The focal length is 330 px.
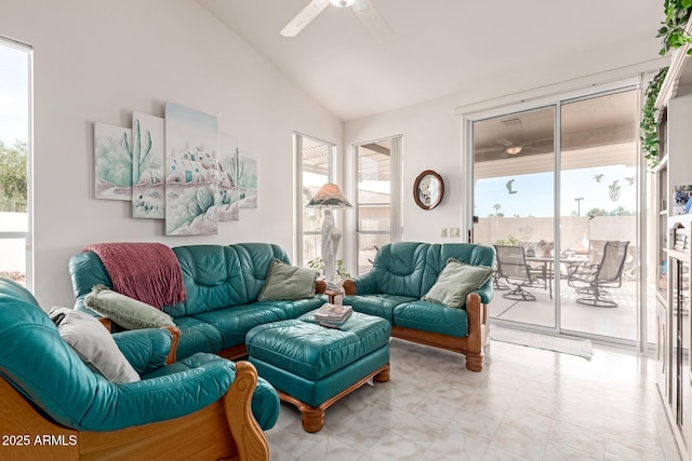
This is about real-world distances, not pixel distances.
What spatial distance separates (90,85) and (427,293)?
334cm

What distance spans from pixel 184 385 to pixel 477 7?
11.4ft

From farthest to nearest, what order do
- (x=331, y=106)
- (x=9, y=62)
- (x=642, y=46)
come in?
1. (x=331, y=106)
2. (x=642, y=46)
3. (x=9, y=62)

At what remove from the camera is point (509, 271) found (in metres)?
3.89

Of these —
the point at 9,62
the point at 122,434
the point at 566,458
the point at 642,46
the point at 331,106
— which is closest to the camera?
the point at 122,434

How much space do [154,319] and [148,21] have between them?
267cm

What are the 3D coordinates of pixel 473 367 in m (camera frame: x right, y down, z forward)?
(1.01, 1.09, 2.66)

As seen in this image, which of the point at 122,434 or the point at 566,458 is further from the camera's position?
the point at 566,458

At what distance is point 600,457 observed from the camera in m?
1.68

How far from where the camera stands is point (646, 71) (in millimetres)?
2992

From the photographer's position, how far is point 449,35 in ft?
10.7

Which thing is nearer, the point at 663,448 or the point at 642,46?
the point at 663,448

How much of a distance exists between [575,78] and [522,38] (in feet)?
2.31

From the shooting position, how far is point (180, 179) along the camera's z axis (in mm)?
3139

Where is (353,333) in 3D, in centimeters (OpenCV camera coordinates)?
(5, 66, 216)

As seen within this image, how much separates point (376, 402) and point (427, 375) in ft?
1.94

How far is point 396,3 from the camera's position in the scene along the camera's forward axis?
299cm

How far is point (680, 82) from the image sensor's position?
1847 millimetres

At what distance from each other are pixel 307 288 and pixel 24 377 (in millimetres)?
2555

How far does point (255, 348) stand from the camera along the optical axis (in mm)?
2145

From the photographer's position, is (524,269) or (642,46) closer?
(642,46)

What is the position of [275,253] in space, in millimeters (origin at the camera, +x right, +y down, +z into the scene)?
(-778, 249, 3670)

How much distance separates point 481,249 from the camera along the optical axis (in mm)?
3264
